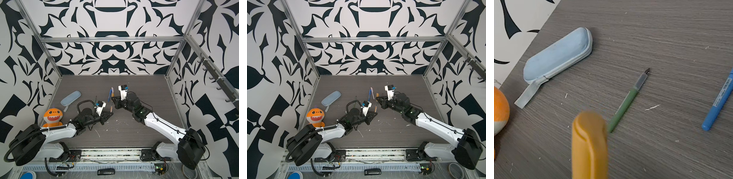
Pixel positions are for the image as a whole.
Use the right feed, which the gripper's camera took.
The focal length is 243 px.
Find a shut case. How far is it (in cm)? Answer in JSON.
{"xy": [559, 56], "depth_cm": 52.8}
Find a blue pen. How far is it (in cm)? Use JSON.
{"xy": [731, 84], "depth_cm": 32.5}
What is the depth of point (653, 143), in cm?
34.8
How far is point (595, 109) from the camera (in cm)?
44.1
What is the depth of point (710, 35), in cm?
39.7
